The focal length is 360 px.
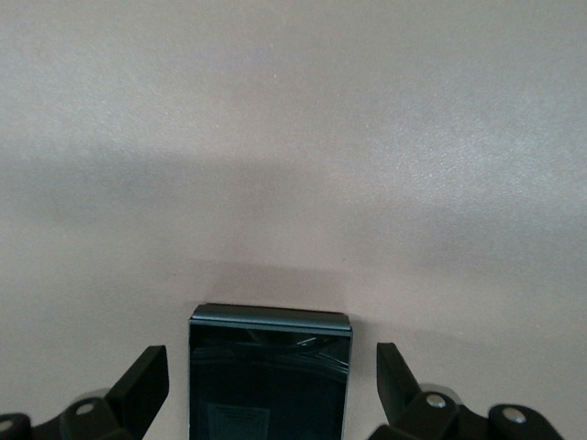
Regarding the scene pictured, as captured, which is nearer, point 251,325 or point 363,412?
point 251,325

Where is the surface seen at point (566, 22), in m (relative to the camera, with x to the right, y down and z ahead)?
(0.113, -0.083, 0.147)

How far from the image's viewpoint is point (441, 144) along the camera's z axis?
0.155 m

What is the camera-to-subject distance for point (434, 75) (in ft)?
0.497

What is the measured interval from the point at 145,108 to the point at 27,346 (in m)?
0.130

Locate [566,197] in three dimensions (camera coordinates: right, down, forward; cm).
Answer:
(12.0, -1.1, 15.6)

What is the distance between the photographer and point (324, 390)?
0.156 meters

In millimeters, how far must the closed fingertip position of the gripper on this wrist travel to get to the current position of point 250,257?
44

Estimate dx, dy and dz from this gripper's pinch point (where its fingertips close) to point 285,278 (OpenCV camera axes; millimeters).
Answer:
(6, -33, 2)

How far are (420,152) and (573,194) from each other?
2.79 inches

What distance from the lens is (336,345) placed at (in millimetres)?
154

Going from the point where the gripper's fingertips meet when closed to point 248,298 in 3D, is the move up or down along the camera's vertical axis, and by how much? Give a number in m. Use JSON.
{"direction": "up", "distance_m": 0.023}

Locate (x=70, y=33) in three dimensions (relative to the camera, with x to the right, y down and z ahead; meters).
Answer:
(-0.099, -0.082, 0.154)

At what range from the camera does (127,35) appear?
0.153m

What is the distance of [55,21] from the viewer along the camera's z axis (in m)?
0.153

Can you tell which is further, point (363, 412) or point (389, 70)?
point (363, 412)

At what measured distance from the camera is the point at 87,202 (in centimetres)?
16.4

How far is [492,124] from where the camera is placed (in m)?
0.153

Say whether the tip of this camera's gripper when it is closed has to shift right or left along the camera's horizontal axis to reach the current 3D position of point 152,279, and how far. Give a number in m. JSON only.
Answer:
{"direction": "left", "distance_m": 0.057}

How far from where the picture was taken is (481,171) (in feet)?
0.512

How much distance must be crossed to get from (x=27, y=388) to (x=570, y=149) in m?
0.279

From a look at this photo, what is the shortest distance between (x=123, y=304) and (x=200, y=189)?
0.068 metres

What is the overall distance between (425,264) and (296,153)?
0.077 meters
